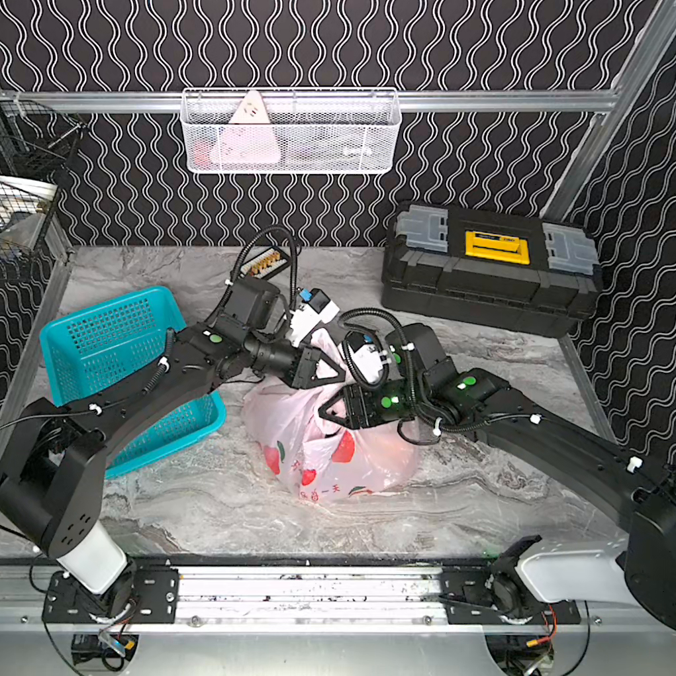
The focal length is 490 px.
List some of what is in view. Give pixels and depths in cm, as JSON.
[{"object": "pink triangular card", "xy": [234, 144], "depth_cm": 88.9}, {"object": "black yellow toolbox", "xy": [552, 267], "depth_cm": 95.2}, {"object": "aluminium base rail", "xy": [248, 598], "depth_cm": 76.9}]
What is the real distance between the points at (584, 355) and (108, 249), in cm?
113.0
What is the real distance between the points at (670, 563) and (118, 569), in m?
0.594
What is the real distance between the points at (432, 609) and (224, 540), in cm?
33.7
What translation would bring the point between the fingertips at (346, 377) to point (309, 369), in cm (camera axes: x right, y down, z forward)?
-6.0, -1.8, -3.9
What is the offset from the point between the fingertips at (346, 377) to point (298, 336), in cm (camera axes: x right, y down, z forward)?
-7.6, -6.6, -3.9
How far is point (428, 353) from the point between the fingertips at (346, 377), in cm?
14.9
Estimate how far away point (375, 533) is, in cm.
82.2
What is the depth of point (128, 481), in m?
0.875
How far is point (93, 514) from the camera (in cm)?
48.6
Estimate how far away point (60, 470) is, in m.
0.446
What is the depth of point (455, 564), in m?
0.797
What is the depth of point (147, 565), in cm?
79.1
